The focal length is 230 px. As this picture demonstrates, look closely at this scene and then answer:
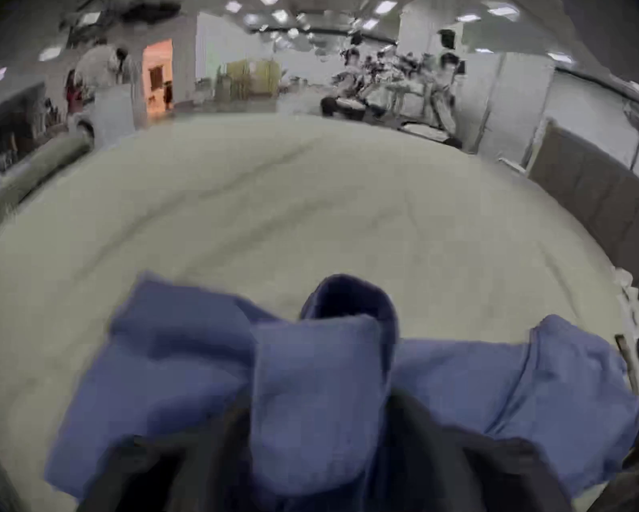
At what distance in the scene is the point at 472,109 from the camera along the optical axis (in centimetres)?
255.5

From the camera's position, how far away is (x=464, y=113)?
2767 millimetres

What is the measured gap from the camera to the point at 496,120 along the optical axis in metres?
2.09

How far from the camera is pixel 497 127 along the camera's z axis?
2087mm
